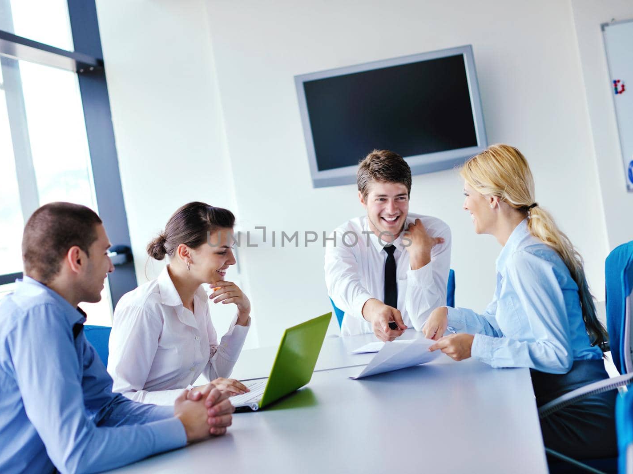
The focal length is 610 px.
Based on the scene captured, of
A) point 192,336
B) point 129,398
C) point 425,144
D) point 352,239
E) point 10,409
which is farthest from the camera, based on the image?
point 425,144

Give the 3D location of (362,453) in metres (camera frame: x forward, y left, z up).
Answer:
(1.19, -0.09, -0.43)

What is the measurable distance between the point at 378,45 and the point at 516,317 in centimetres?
262

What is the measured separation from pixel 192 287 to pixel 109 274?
2.83 m

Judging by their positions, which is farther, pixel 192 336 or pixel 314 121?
pixel 314 121

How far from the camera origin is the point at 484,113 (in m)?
3.91

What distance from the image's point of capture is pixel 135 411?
157 cm

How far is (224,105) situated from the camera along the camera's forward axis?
4.16 metres

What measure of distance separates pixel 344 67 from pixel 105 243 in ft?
9.03

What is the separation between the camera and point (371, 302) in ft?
7.61

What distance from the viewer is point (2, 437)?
128cm

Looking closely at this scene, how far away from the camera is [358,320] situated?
276 centimetres

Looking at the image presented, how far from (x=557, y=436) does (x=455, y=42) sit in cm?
289

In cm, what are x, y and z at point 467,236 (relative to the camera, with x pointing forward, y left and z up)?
(393, -97, 0)

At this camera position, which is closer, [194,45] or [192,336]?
[192,336]

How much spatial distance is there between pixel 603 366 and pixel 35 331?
1.51m

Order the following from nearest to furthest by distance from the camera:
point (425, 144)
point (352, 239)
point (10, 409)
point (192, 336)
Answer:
point (10, 409) < point (192, 336) < point (352, 239) < point (425, 144)

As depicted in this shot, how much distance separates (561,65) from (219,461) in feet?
11.3

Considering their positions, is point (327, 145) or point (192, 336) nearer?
point (192, 336)

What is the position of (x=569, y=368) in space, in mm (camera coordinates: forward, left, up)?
(1716, -713, -370)

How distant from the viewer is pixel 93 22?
4.39m

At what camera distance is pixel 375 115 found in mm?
3940

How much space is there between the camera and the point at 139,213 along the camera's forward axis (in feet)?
14.6
